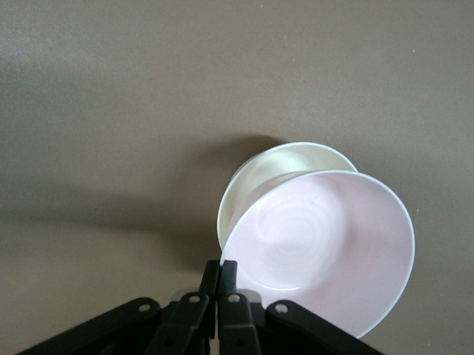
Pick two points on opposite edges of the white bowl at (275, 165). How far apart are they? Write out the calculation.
Actual size ≈ 10.7 cm
Opposite edges: (218, 214), (331, 148)
Size in the image = √((331 - 218)² + (214 - 148)²) = 131 px
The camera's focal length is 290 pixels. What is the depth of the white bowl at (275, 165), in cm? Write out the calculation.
Distance = focal length × actual size / size in the image = 290 × 10.7 / 131 = 23.7 cm
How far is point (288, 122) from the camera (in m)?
0.233
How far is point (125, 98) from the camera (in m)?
0.207
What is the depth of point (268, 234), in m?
0.202
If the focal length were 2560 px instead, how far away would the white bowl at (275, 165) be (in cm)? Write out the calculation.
Distance = focal length × actual size / size in the image = 2560 × 10.7 / 131 = 209.1 cm
